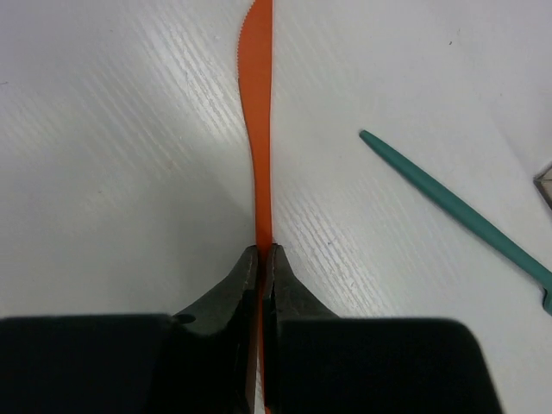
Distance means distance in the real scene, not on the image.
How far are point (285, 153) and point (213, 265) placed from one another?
2.21 inches

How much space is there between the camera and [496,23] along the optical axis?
0.483 ft

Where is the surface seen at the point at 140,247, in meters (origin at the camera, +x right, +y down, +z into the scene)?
(-0.057, 0.016, 0.141)

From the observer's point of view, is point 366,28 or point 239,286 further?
point 366,28

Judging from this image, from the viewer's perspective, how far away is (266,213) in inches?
5.71

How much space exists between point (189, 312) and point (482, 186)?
0.473ft

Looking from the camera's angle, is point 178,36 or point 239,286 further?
point 178,36

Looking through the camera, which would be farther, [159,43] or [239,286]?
[159,43]

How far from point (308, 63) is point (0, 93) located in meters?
0.118

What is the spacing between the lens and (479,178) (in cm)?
15.7

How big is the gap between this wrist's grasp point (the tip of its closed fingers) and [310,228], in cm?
2.2

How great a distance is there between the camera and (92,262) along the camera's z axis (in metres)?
0.139

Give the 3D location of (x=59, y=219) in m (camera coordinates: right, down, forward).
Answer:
(-0.087, 0.004, 0.135)

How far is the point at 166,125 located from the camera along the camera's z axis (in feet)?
0.444

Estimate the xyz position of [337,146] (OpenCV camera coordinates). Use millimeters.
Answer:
(26, -27, 146)

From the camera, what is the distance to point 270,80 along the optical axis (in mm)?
134

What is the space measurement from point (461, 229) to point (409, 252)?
0.027 m

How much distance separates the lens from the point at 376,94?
14.5 cm

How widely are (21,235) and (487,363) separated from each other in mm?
223

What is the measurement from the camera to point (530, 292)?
6.65 inches

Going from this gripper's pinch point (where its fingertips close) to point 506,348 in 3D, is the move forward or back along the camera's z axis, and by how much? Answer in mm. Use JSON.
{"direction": "forward", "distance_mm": 22}

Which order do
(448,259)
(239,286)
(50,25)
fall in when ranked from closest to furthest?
(239,286), (50,25), (448,259)

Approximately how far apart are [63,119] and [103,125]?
15mm

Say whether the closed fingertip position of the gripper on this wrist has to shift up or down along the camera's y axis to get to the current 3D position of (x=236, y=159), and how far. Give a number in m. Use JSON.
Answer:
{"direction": "up", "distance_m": 0.040}

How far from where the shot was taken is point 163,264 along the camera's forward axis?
143 millimetres

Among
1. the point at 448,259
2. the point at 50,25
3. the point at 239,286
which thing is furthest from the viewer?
the point at 448,259

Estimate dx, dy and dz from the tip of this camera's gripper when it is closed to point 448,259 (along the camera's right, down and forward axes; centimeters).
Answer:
(8.6, 0.4, 1.1)
